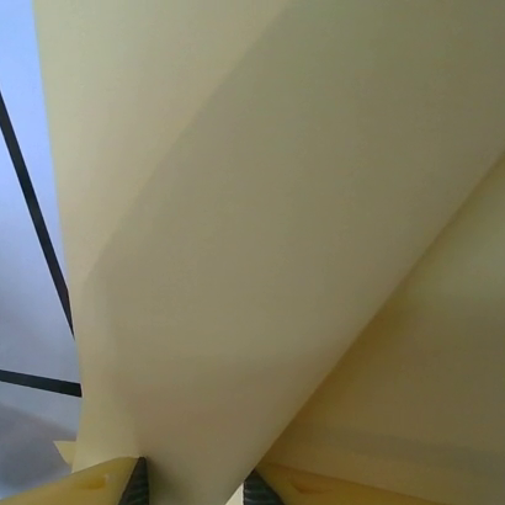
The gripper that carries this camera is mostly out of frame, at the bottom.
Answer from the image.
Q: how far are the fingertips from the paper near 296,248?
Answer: about 52 mm
